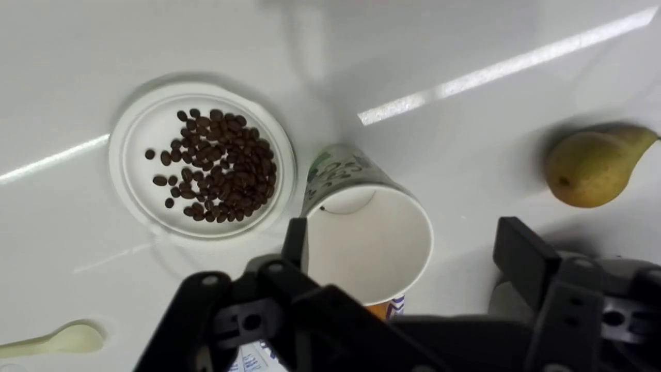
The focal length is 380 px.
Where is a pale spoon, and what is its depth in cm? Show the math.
Pixel: (77, 338)
Opposite edges: (13, 342), (102, 336)
Size in pixels = sqrt((102 - 13)**2 + (342 - 336)**2) = 89 px
True size ~ 8.9 cm
Distance from the camera = focal length * true size / size in pixels = 380 * 8.9 / 89 = 38.0 cm
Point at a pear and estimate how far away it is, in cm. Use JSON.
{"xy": [594, 167], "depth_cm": 30.5}
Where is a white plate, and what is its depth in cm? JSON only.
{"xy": [155, 129], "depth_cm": 30.9}
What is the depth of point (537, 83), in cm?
32.5
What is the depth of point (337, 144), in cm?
33.2
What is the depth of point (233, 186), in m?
0.331
